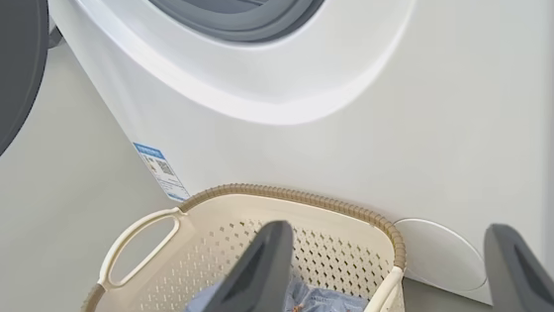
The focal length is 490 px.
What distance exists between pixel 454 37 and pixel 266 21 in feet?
0.600

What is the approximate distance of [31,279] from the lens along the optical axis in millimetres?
770

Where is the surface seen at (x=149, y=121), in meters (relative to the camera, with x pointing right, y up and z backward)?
(-0.157, 0.044, -0.658)

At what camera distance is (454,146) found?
349 millimetres

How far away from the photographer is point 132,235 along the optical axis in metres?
0.534

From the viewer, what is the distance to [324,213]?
1.661 feet

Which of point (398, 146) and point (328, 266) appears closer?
point (398, 146)

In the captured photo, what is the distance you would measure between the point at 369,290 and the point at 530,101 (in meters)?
0.280

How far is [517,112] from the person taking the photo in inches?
11.59

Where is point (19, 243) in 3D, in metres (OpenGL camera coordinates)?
(-0.405, -0.139, -0.857)

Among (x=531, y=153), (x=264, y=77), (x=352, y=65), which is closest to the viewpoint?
(x=531, y=153)

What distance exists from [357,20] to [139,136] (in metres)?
0.437

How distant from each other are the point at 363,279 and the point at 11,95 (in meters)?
0.407

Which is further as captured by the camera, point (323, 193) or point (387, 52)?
point (323, 193)

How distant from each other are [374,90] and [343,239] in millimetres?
191

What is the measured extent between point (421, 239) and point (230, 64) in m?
0.255

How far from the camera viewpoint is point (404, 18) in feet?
1.046

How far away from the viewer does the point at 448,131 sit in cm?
34.4

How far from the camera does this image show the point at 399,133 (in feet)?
1.250

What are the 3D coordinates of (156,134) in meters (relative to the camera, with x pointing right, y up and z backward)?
(-0.152, 0.028, -0.672)

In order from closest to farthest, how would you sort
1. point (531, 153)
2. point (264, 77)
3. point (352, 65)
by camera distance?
1. point (531, 153)
2. point (352, 65)
3. point (264, 77)

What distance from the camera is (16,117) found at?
0.558 meters

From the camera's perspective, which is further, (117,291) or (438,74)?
(117,291)
